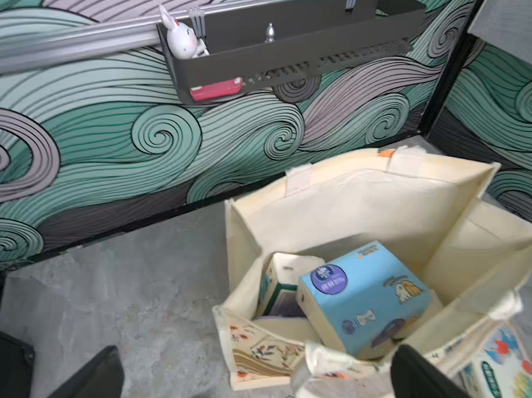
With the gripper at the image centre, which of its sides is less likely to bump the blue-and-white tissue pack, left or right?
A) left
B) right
A)
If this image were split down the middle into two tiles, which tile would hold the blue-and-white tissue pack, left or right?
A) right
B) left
A)
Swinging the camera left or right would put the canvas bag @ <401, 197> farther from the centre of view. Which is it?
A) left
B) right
A)
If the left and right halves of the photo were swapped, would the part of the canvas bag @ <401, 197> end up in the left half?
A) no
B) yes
B)
